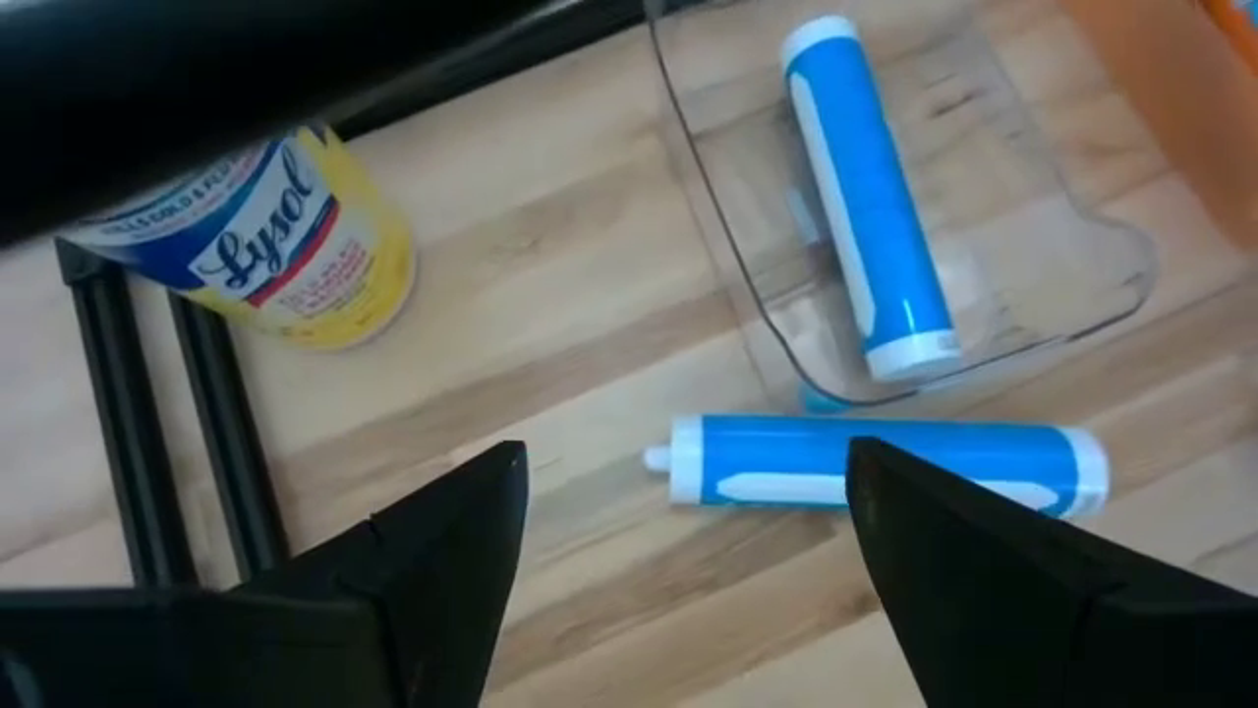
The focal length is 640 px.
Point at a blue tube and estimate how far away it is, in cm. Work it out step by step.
Pixel: (911, 343)
Edge pixels: (825, 212), (906, 187)
Span in pixels = sqrt((906 - 825)^2 + (212 - 187)^2) = 85 px
Real span ≈ 4.6 cm
Depth = focal length * real span / span in pixels = 640 * 4.6 / 85 = 34.6 cm
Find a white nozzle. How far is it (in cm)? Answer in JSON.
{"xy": [657, 455], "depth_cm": 34.0}
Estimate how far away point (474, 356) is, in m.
0.389
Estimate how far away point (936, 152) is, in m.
0.412
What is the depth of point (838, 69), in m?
0.374
